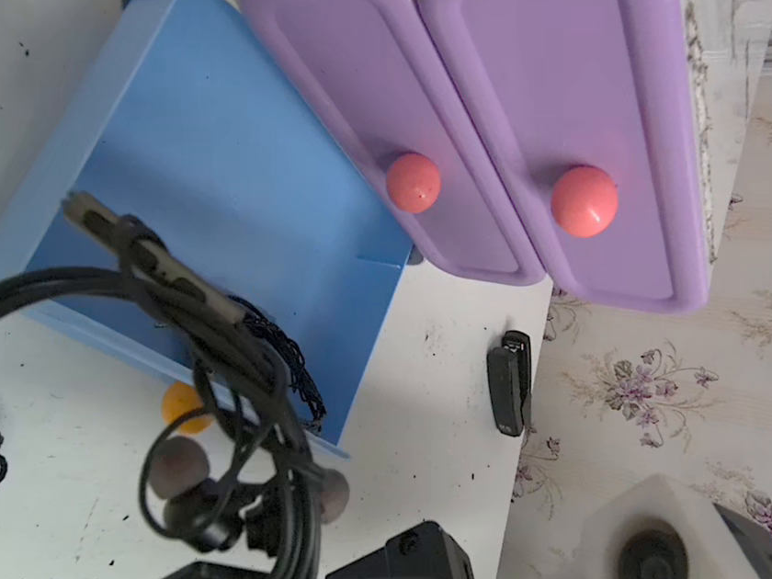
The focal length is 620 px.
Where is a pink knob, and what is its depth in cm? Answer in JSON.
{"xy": [584, 198], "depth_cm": 22.1}
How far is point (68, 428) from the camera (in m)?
0.271
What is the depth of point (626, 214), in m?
0.240
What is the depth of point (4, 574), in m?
0.255
